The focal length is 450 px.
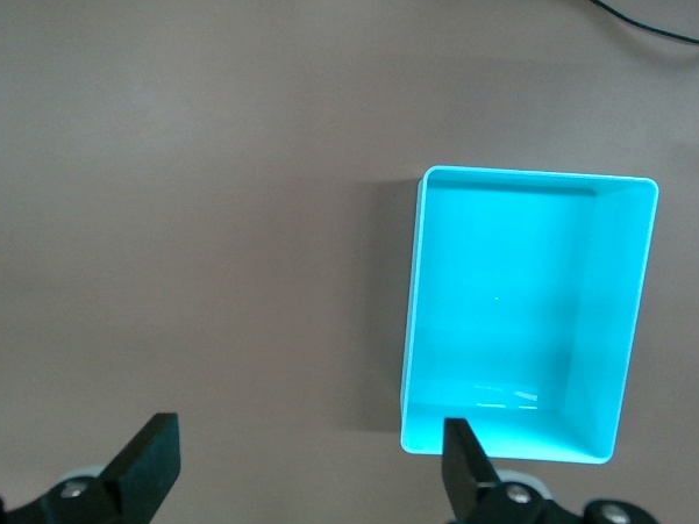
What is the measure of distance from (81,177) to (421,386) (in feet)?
1.680

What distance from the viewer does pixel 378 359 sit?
594 millimetres

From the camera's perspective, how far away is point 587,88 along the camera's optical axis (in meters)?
0.534

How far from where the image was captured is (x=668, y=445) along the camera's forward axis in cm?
61.1

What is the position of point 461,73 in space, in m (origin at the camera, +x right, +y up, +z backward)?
(0.132, 0.223, -0.532)

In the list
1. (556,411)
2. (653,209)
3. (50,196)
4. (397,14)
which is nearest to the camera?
(653,209)

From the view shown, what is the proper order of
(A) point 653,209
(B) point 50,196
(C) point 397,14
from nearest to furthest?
(A) point 653,209 → (C) point 397,14 → (B) point 50,196

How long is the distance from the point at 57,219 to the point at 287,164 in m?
0.304

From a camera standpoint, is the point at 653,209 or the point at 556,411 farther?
the point at 556,411

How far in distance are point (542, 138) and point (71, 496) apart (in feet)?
1.873

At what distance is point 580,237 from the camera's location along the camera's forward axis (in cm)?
56.6

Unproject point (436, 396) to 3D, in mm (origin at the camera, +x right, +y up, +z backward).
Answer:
(117, -181, -604)

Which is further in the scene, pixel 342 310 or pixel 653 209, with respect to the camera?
pixel 342 310

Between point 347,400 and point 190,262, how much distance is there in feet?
0.903

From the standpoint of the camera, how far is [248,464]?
62.2 centimetres

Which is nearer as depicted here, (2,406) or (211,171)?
(211,171)

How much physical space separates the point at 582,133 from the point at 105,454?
0.759 m

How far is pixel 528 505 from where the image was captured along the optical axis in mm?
100

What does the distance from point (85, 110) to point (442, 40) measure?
0.439 meters

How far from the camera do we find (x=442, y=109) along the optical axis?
539 mm

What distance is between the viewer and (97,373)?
1.969 feet

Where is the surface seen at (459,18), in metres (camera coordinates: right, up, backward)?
(0.129, 0.285, -0.522)

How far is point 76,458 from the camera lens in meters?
0.621
